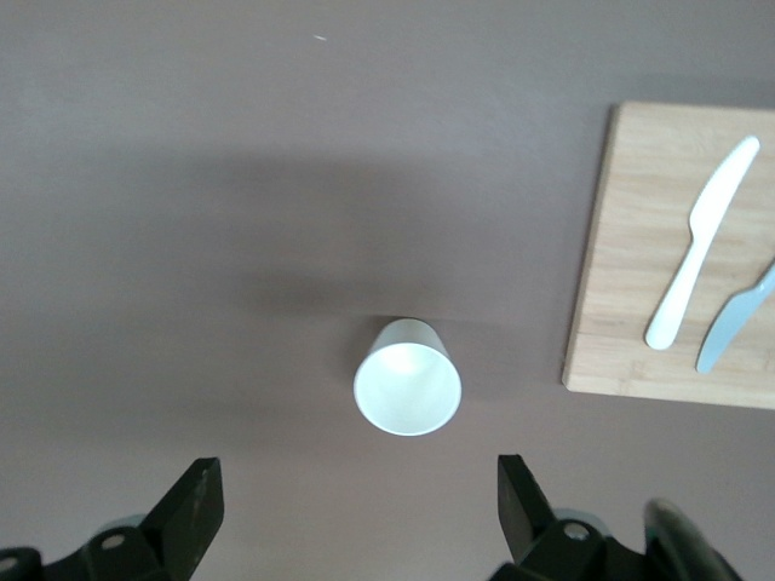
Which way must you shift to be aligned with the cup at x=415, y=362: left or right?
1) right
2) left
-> 1
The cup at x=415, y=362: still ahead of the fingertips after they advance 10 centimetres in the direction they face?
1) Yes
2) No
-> 1
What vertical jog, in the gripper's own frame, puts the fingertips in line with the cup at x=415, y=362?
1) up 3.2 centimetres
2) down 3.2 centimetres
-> 2
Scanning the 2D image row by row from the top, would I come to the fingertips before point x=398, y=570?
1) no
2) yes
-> 2
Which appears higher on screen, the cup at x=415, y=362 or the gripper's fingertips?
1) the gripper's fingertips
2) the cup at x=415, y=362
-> 2
